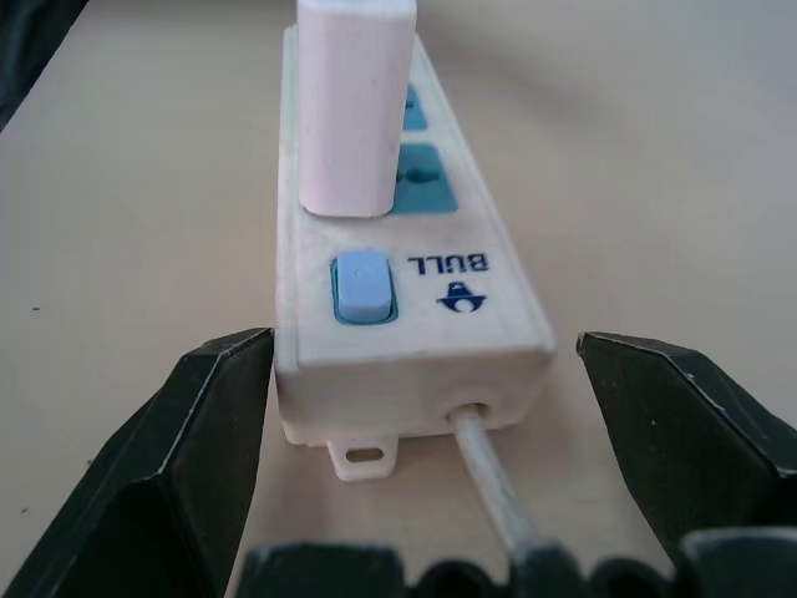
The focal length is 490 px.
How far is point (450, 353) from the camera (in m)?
0.09
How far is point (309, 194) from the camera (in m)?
0.11
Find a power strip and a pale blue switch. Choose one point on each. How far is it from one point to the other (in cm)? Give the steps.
Power strip: at (466, 336), depth: about 9.2 cm
Pale blue switch: at (364, 270), depth: about 9.9 cm
Difference in the image plane: about 2.3 cm
Depth difference = 9.9 - 9.2 = 0.7 cm
Distance = sqrt(difference in the image plane^2 + depth difference^2) = sqrt(2.3^2 + 0.7^2) = 2.4 cm
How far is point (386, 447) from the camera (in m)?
0.11
